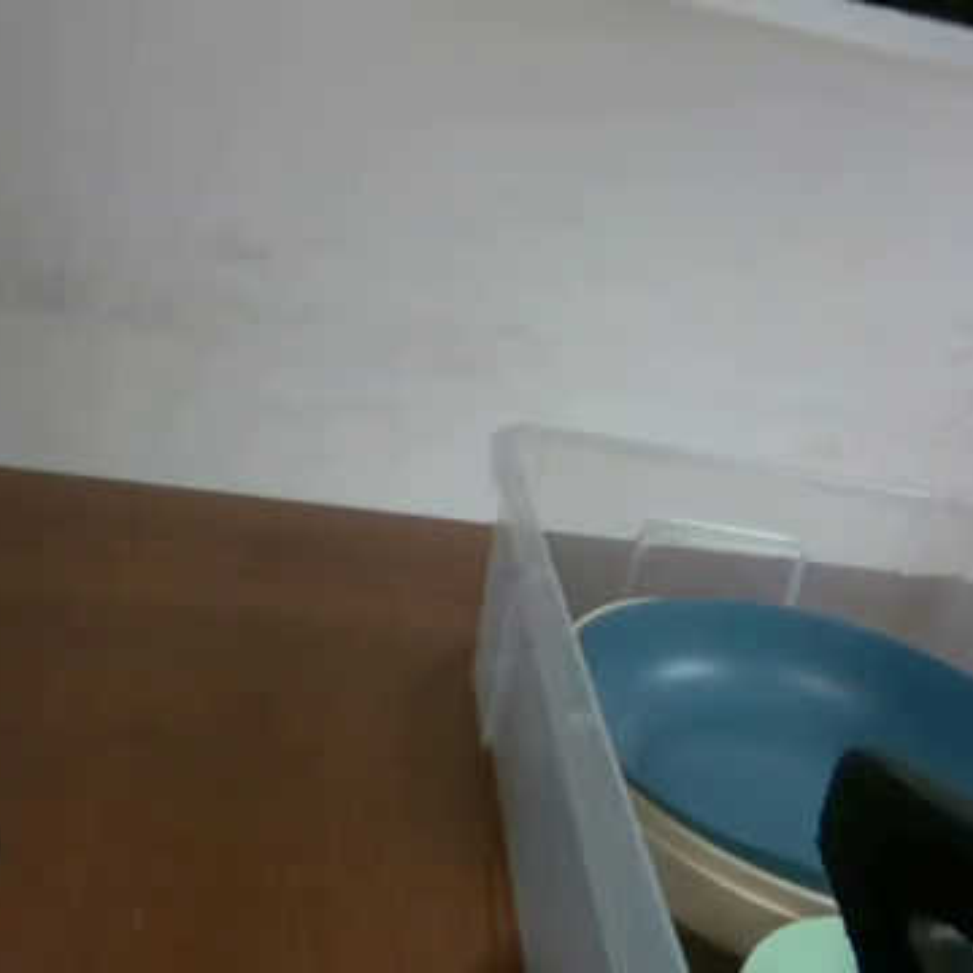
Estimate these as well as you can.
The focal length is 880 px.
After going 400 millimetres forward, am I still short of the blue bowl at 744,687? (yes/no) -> No
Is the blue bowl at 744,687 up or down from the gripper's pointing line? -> down
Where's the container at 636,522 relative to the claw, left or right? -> right
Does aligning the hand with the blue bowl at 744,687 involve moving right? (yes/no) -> Yes
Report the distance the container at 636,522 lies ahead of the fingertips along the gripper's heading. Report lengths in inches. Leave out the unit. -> 13.9
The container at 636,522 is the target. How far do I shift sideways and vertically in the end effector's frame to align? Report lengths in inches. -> right: 4.7, down: 6.1
